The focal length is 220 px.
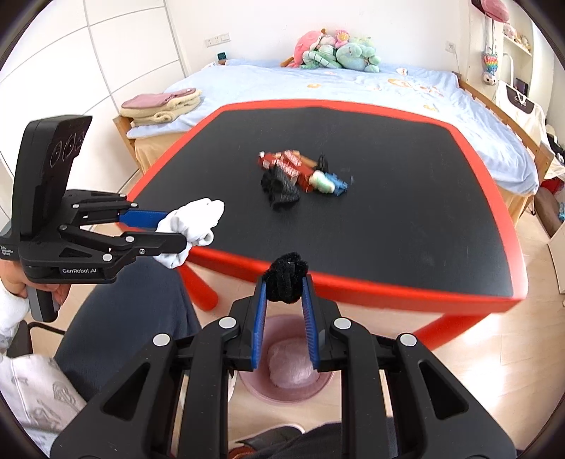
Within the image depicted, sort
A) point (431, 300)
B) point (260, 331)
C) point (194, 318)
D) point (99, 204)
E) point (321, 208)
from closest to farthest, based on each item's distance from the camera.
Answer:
1. point (260, 331)
2. point (99, 204)
3. point (431, 300)
4. point (321, 208)
5. point (194, 318)

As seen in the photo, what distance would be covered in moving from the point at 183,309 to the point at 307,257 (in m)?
0.20

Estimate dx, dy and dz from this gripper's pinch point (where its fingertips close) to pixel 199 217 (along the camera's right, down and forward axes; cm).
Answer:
(-6.5, -4.5, 3.0)

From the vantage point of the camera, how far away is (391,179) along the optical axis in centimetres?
29.4

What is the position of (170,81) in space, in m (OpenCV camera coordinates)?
(-0.997, -1.299, 1.397)

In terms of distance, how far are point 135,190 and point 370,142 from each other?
1.576ft

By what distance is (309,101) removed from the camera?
1.734ft

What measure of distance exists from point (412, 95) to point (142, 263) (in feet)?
3.74

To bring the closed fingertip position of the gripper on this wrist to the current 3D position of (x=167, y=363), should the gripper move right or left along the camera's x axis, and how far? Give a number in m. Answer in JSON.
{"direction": "left", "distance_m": 0.039}

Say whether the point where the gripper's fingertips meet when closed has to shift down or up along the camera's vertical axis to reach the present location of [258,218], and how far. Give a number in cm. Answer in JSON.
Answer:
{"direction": "up", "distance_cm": 5.0}

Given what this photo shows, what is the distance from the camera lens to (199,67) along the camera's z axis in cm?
148.1

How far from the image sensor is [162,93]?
0.74 meters

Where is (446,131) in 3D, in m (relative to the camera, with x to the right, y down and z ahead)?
(0.406, -0.244, 0.386)

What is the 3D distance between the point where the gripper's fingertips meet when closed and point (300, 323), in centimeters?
39.1

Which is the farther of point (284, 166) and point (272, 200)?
point (284, 166)

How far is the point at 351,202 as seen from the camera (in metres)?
0.28

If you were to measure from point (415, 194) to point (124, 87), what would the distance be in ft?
5.94

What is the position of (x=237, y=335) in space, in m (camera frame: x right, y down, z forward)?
(-0.017, 0.041, 0.075)

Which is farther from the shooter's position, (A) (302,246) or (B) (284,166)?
(B) (284,166)

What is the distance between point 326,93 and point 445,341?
906 millimetres

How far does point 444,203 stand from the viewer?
0.823ft

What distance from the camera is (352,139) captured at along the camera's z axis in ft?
1.23

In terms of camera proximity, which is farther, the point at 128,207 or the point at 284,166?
the point at 284,166

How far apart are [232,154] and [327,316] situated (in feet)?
1.22

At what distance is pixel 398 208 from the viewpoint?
0.26 meters

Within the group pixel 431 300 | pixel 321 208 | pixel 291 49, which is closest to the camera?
pixel 431 300

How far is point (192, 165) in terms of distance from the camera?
390mm
